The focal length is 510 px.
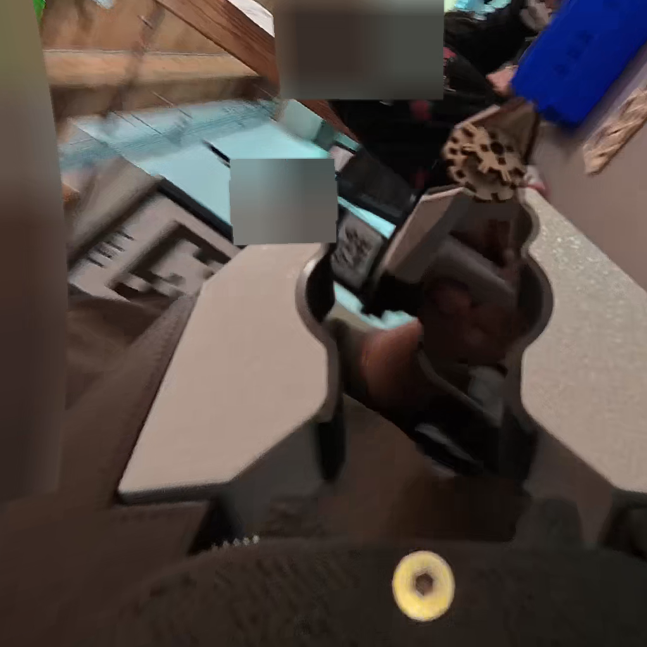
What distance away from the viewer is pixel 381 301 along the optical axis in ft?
0.827

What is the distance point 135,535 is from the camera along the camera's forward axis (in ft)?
0.224

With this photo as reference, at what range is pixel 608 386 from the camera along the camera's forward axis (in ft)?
0.233

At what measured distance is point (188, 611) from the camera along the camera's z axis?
5.7 centimetres

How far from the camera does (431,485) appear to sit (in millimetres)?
321

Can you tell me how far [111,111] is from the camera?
4.348m

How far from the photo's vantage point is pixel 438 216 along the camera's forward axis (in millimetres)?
186

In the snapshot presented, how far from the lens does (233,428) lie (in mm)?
77
